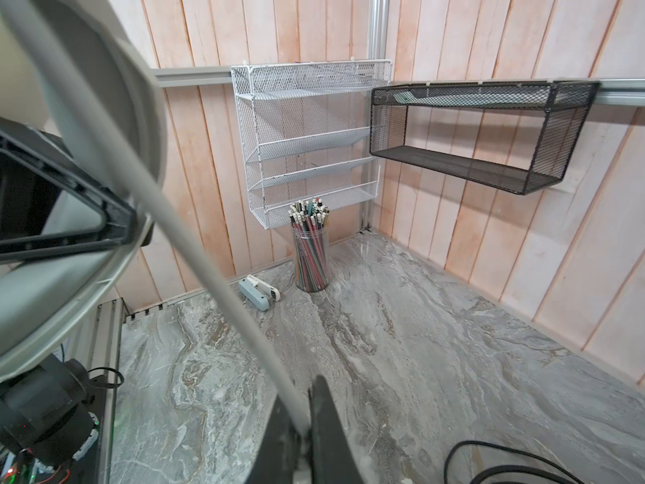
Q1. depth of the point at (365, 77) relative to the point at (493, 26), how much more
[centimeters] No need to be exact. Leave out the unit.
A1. 10

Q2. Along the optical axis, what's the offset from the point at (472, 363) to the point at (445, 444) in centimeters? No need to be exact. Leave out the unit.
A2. -10

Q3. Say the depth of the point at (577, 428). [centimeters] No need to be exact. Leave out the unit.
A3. 40

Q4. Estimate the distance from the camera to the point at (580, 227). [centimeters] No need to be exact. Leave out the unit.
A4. 49

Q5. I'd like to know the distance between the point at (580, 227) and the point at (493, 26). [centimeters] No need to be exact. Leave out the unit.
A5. 37

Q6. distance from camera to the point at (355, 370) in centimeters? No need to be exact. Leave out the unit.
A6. 47

